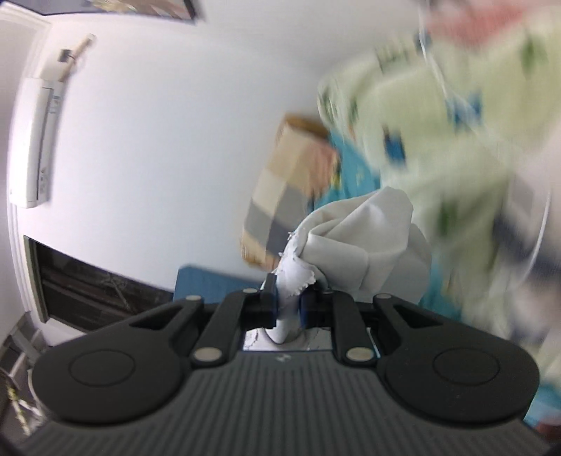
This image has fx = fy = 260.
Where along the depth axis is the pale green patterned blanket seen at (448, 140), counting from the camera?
Maybe 0.28 m.
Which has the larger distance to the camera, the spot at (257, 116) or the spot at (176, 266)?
The spot at (176, 266), by depth.
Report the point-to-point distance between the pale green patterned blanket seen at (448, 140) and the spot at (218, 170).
Straight line: 1.33 m.
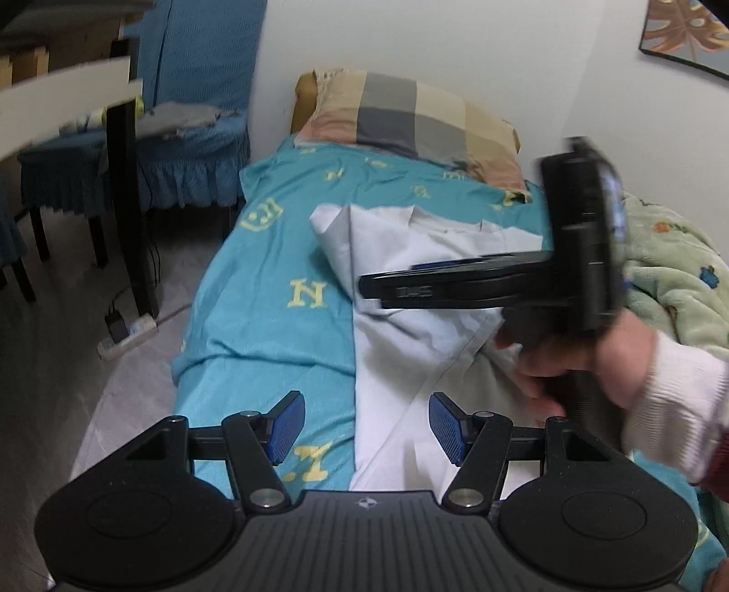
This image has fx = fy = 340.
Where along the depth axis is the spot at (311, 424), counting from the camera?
Maybe 0.25 m.
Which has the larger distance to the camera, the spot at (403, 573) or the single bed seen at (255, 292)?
The single bed seen at (255, 292), by depth.
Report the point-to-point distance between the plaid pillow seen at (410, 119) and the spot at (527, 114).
Straight line: 0.69 m.
